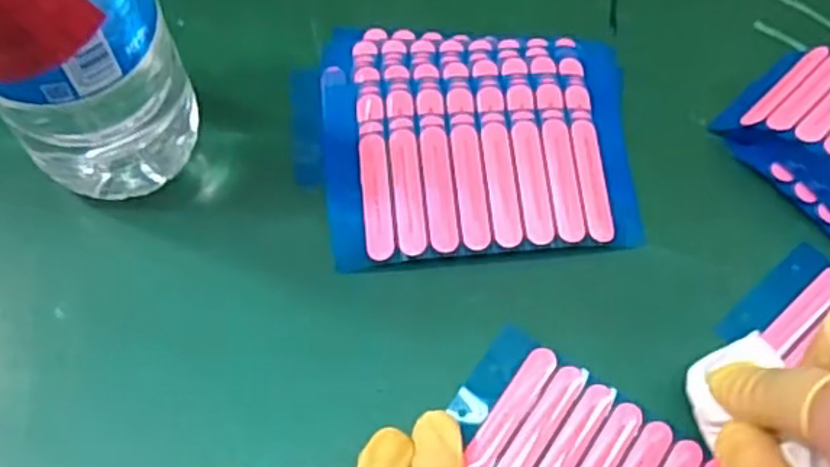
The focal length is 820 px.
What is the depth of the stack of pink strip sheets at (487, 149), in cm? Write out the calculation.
Edge pixels: (293, 154), (628, 154)
True size ≈ 13.1 cm
Apparent size = 628 − 293 = 335 px
Depth = focal length × true size ÷ apparent size = 820 × 13.1 ÷ 335 = 32.1 cm
